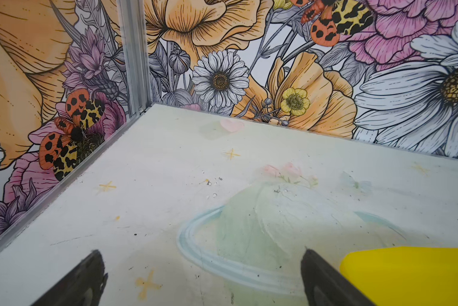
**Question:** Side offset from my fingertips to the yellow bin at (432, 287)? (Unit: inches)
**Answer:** Looks like 7.0 in to the right.

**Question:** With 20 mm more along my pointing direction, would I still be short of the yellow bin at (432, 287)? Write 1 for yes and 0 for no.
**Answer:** 1

